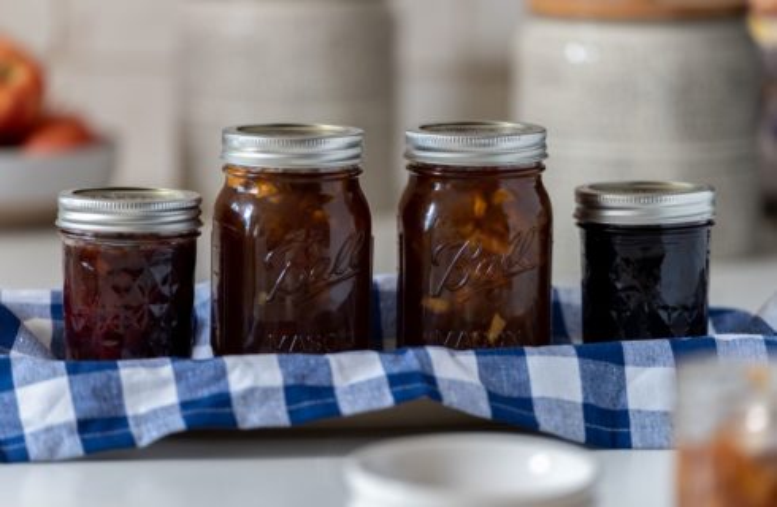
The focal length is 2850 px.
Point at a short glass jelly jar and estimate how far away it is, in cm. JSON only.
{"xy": [129, 271], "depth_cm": 148.2}
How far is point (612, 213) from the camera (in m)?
1.515
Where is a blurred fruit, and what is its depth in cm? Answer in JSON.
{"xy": [57, 135], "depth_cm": 226.6}
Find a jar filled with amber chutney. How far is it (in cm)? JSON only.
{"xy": [290, 241], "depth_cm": 147.8}
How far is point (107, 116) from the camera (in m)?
2.616
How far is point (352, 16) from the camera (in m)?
2.293
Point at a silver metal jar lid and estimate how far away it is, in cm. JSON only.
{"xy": [644, 203], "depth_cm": 150.7}
